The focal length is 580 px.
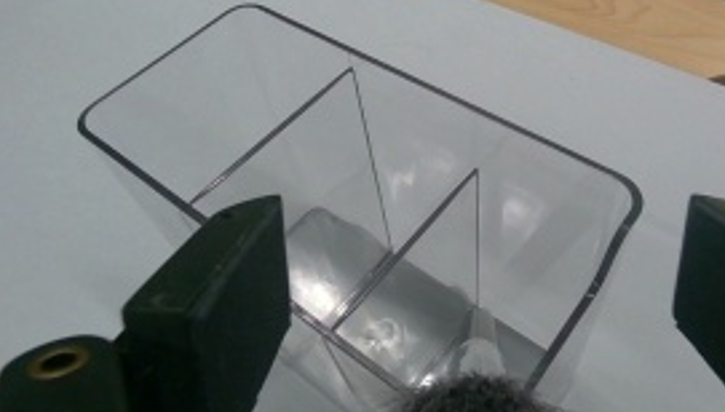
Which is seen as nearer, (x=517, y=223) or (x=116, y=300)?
(x=517, y=223)

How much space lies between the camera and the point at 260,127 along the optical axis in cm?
19.7

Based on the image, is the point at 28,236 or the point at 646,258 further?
the point at 28,236

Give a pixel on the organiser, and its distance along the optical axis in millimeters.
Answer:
(359,156), 185 millimeters

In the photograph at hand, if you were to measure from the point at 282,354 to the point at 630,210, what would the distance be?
0.142 meters

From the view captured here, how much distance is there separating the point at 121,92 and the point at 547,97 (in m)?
0.192

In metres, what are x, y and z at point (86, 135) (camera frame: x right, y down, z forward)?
(-0.066, -0.017, 0.149)

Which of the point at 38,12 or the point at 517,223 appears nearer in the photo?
the point at 517,223

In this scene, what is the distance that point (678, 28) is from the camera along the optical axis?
0.317 meters

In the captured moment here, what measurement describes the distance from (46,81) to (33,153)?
0.182ft

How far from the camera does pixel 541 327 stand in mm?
200

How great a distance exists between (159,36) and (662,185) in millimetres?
282

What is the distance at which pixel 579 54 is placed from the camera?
287mm

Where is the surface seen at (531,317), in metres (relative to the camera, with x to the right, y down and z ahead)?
(0.060, 0.040, 0.201)

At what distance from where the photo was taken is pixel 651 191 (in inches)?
9.11

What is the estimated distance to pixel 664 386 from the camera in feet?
0.606

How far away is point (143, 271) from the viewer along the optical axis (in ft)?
0.817

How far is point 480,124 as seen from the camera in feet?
0.449
